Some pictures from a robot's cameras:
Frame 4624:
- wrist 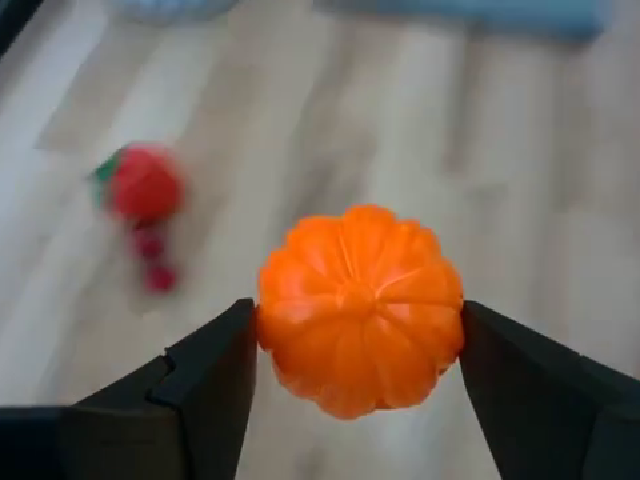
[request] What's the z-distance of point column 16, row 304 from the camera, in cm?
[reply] 23.7cm
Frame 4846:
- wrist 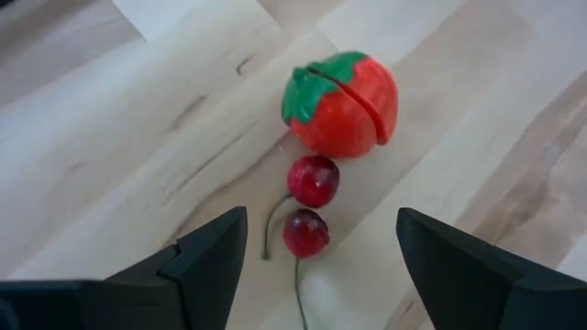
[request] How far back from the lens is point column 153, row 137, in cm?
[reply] 13.6cm
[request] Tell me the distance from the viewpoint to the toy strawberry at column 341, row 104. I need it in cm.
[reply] 10.7cm
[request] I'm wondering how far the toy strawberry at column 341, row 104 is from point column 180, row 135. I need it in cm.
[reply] 7.7cm
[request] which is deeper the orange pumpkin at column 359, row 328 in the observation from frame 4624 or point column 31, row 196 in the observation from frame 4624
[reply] point column 31, row 196 in the observation from frame 4624
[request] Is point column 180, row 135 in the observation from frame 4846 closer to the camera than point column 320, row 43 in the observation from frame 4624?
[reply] yes
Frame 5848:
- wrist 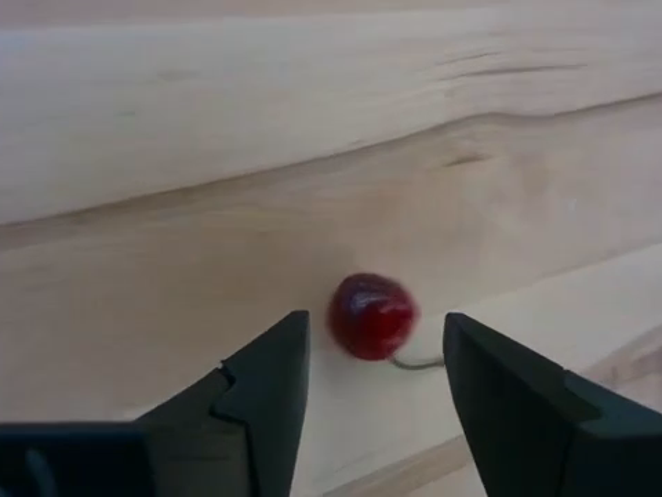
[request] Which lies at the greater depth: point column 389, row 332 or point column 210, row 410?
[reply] point column 389, row 332
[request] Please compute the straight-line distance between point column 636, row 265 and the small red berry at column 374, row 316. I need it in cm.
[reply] 12.3cm
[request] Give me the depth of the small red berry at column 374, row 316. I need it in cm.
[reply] 11.0cm
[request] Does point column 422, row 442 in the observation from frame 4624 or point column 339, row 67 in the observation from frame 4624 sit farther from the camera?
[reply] point column 339, row 67 in the observation from frame 4624
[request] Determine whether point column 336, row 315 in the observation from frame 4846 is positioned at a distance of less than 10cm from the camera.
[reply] no
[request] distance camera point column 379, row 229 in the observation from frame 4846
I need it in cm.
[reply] 14.2cm
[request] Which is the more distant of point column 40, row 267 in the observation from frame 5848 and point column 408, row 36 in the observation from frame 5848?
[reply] point column 408, row 36 in the observation from frame 5848
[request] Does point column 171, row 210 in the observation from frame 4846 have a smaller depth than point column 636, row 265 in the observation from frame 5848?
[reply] yes
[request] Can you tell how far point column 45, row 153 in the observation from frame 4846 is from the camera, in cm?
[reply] 12.9cm
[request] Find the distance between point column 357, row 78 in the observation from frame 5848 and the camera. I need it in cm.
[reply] 12.0cm
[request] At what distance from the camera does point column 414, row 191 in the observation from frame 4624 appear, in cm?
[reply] 28.6cm
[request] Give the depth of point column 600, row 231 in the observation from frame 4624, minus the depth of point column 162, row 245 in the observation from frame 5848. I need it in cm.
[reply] 17.9cm
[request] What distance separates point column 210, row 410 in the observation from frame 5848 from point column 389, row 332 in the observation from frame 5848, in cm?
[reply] 5.9cm
